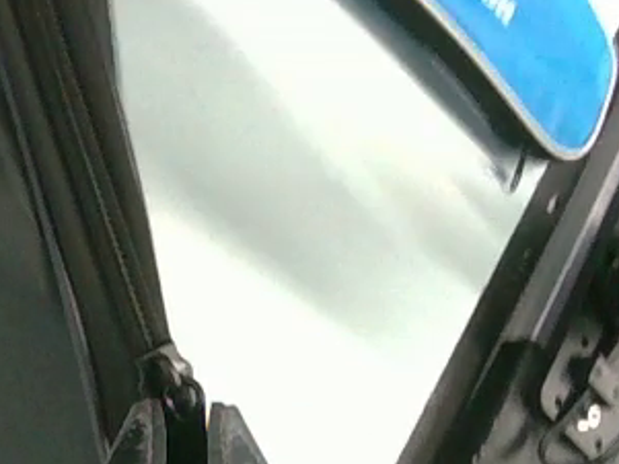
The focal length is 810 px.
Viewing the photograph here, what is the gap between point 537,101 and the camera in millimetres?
438

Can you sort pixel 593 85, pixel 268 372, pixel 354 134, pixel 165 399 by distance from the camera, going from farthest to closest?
pixel 593 85 → pixel 354 134 → pixel 268 372 → pixel 165 399

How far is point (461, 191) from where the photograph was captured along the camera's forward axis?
44.0cm

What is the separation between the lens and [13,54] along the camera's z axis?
0.139 meters

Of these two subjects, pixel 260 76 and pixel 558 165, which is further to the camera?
pixel 558 165

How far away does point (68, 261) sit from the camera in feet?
0.460

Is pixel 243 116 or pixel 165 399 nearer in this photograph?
pixel 165 399

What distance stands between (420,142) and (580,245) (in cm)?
12.7

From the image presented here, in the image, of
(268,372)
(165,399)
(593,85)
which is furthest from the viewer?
(593,85)

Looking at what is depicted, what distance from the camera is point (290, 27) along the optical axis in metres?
0.387

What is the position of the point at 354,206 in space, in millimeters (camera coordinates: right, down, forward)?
(21, -12, 395)

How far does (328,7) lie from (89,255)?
29.0cm

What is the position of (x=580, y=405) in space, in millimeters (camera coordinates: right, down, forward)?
(145, 95, 449)

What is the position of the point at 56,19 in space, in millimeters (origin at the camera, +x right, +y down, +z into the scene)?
(-44, -37, 138)

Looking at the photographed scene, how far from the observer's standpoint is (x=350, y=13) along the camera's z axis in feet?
1.345

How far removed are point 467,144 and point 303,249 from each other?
125mm

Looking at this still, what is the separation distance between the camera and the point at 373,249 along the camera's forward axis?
0.398 meters

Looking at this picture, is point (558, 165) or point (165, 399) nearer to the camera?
point (165, 399)

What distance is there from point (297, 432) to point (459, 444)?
106mm

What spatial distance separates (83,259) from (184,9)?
0.781ft

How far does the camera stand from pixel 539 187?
0.485 metres

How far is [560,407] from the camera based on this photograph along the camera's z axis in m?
0.445

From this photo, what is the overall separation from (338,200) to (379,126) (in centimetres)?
4.8
